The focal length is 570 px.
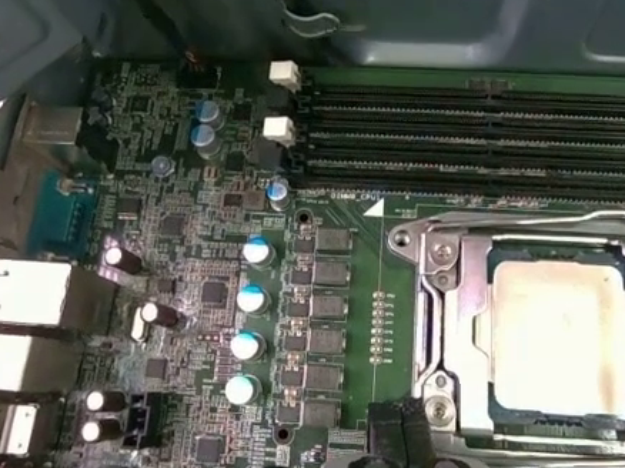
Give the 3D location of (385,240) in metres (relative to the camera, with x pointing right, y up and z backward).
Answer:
(0.024, -0.002, -0.180)

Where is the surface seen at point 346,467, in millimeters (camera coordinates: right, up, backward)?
(7, -46, -114)

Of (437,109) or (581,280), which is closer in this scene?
(581,280)

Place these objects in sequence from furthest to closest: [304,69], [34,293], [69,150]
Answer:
[304,69] > [69,150] > [34,293]

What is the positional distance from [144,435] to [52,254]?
65mm

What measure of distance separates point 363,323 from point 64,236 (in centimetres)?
9.7

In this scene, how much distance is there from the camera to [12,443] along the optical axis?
0.163 m

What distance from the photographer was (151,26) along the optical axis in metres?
0.182

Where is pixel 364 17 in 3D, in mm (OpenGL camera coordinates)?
(17, 70, -179)

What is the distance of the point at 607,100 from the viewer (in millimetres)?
180

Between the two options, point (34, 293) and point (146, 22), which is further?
point (146, 22)

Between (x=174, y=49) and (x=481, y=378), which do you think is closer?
(x=481, y=378)

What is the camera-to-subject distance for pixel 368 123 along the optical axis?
0.187 meters

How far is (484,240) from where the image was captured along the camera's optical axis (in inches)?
6.67

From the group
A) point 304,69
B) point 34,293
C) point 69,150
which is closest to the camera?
point 34,293

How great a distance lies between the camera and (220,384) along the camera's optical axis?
0.175 m

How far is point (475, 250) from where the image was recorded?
16.9 cm

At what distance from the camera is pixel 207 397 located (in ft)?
0.572

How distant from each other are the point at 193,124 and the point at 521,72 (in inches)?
4.57

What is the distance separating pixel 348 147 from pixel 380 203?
0.021 meters

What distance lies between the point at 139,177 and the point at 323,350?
0.086 metres

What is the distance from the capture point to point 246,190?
0.190m

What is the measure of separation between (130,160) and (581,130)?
0.499 ft
